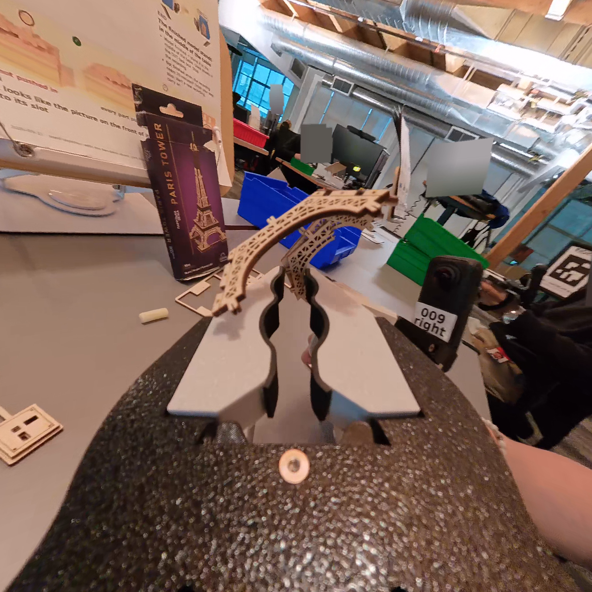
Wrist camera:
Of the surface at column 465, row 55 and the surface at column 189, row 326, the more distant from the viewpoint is the surface at column 465, row 55.
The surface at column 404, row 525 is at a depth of 43mm.
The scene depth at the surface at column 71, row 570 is 38mm.
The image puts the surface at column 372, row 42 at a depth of 4972mm.
